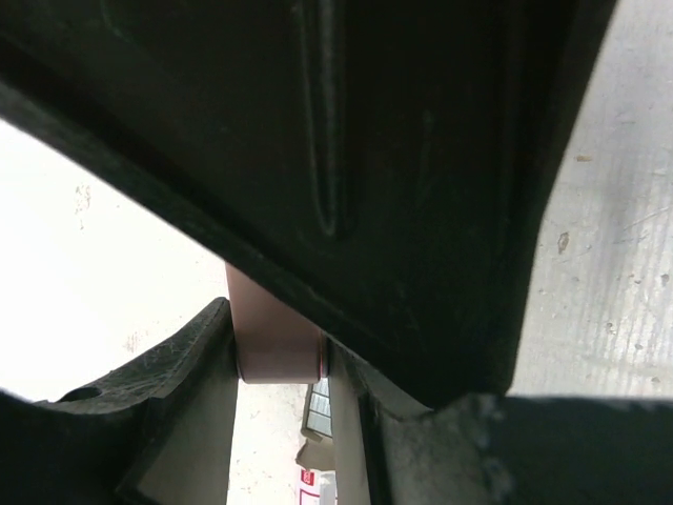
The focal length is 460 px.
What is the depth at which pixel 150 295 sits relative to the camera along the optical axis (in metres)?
0.334

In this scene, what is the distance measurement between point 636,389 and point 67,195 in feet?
1.317

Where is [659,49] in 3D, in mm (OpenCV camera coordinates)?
(146, -92, 219)

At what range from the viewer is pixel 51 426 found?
3.3 cm

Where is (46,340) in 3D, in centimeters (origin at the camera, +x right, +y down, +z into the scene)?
(-25.6, 7.8, 37.9)

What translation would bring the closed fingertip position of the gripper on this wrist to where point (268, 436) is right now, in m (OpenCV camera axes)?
(-0.029, 0.109, 0.164)

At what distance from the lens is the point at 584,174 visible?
0.235m

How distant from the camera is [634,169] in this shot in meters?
0.228

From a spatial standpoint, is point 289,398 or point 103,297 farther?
point 103,297

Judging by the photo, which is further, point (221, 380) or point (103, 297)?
point (103, 297)

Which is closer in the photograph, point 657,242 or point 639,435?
point 639,435

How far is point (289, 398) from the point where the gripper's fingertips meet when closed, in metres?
0.176

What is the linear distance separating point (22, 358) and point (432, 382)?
0.449 metres

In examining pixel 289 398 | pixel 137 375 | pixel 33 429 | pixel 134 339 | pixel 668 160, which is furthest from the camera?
pixel 134 339

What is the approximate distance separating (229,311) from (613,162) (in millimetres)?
203

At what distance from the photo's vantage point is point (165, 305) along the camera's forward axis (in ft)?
1.083

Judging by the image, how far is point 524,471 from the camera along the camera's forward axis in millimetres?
31

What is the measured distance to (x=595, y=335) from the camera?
0.241 m

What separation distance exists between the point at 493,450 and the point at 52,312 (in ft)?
1.409

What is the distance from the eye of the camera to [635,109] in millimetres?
225

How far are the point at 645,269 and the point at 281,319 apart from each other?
0.653 feet

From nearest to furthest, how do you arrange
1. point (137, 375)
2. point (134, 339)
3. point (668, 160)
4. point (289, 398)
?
point (137, 375) < point (668, 160) < point (289, 398) < point (134, 339)

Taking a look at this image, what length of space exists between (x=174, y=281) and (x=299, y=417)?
131 millimetres

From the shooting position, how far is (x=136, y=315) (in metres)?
0.341

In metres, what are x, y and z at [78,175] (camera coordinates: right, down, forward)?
(-0.205, -0.062, 0.345)

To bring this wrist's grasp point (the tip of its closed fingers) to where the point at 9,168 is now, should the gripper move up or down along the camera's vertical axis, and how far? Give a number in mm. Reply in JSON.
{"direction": "up", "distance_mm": 92}

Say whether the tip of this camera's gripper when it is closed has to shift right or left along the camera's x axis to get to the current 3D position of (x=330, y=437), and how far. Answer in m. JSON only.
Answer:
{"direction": "right", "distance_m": 0.018}
